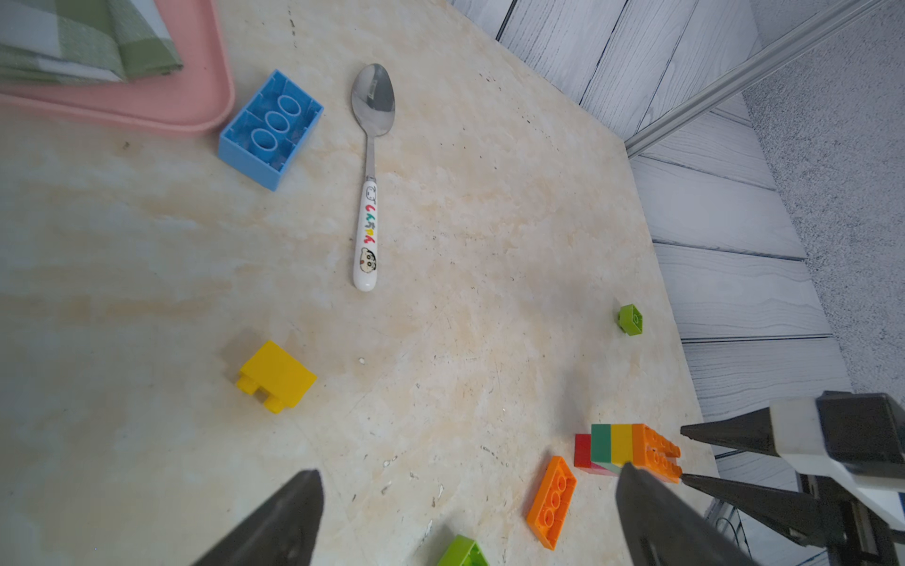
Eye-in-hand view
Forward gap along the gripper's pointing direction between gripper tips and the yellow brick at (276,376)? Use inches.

Close to 2.7 inches.

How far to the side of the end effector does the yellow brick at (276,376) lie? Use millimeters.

About 98 millimeters to the left, I think.

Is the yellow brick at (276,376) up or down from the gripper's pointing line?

Go down.

